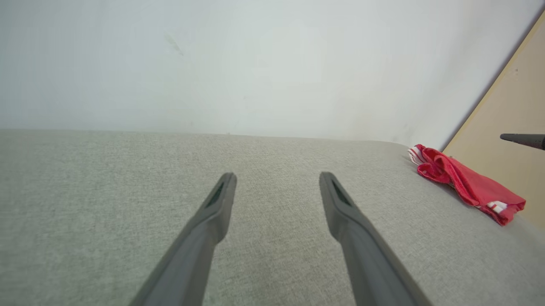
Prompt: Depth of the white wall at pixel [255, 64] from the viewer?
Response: Roughly 46.0 cm.

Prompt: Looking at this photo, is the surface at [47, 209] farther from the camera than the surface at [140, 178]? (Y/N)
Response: N.

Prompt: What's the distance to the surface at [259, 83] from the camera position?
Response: Roughly 48.7 cm.

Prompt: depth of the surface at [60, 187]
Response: Roughly 14.1 cm.

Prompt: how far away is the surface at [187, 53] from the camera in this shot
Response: Roughly 38.9 cm.

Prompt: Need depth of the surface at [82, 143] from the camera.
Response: Roughly 19.7 cm.

